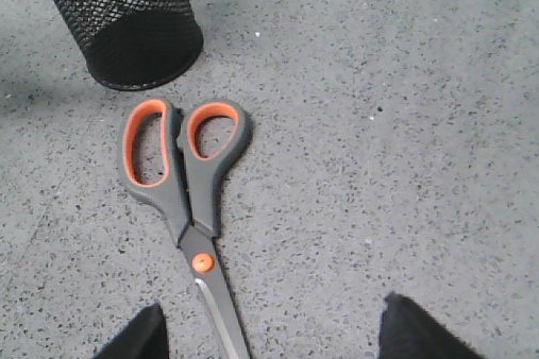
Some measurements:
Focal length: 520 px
**Which way must you shift to be aligned with the scissors: left or right?
(a) left (b) right**
(a) left

**How far does the hand need to go straight ahead to be even with the scissors?
(a) 7 inches (b) 10 inches (c) 15 inches (d) 4 inches**
(a) 7 inches

